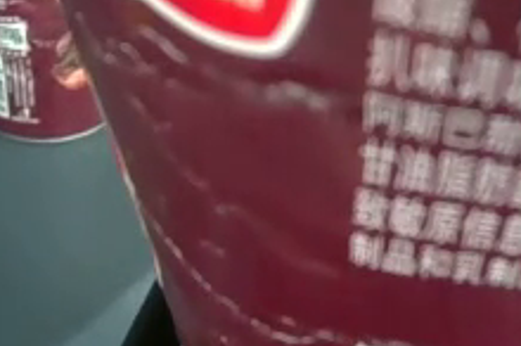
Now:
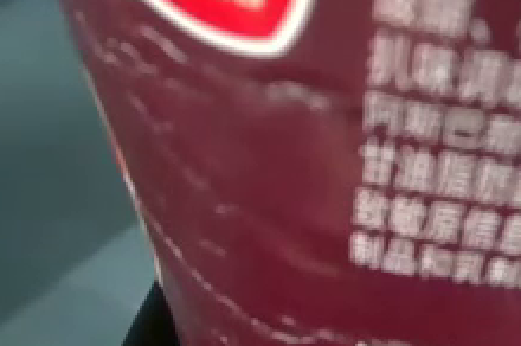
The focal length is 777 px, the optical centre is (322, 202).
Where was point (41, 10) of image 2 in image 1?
hidden
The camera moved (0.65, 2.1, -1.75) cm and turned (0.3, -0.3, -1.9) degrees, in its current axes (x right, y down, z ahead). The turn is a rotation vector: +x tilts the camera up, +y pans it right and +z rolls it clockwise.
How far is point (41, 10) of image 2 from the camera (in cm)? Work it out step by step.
Match in image 1: hidden, so can't triangulate
Estimated depth ≈ 40.0 cm
